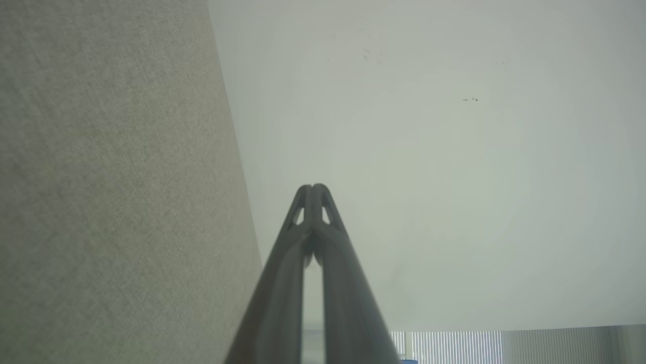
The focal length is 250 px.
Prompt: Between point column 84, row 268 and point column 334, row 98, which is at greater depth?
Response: Point column 334, row 98.

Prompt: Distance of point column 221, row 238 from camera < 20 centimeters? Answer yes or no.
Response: No

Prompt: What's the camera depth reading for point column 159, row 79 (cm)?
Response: 20.5 centimeters or so.

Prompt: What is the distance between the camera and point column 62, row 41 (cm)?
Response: That's 12.5 centimeters.

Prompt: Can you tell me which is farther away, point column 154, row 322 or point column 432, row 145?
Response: Looks like point column 432, row 145.

